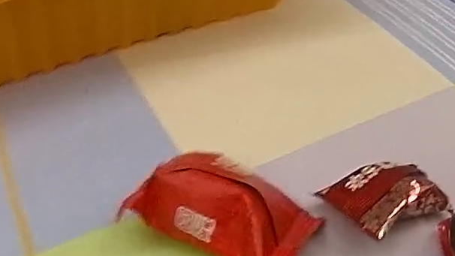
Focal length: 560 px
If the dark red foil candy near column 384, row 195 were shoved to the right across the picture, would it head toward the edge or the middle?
the edge
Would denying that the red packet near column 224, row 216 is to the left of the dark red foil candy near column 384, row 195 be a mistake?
yes
